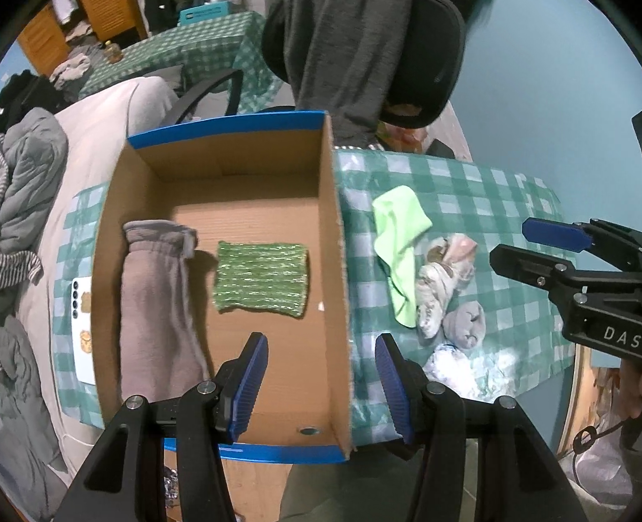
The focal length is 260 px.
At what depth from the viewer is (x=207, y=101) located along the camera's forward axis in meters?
1.186

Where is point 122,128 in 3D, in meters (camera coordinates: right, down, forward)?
(-0.703, -0.483, 0.611)

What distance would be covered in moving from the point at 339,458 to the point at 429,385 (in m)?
0.132

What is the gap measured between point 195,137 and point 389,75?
44.0 cm

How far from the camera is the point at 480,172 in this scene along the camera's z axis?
0.357 meters

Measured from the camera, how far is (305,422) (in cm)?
22.7

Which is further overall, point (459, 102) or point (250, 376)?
point (459, 102)

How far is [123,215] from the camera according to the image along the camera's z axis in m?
0.215

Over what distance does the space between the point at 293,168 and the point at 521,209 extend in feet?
1.311

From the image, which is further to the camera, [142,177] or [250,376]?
[142,177]

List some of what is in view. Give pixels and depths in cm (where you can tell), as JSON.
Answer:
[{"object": "phone", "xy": [82, 324]}, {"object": "folded grey garment", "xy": [159, 308], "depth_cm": 21.2}, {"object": "green knitted cloth", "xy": [263, 279], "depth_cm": 27.2}, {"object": "lime-green cloth", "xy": [398, 241], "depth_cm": 28.4}, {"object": "grey rolled sock", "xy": [467, 324], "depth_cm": 25.1}]

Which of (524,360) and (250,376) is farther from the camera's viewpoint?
(524,360)

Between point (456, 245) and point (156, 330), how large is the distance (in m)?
0.348

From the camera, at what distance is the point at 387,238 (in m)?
0.288

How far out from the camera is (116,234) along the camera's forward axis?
0.203 metres

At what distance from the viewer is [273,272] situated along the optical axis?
274 mm

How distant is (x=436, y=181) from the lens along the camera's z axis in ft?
1.117

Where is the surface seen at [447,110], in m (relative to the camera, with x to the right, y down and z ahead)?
(0.504, -0.610, 0.806)
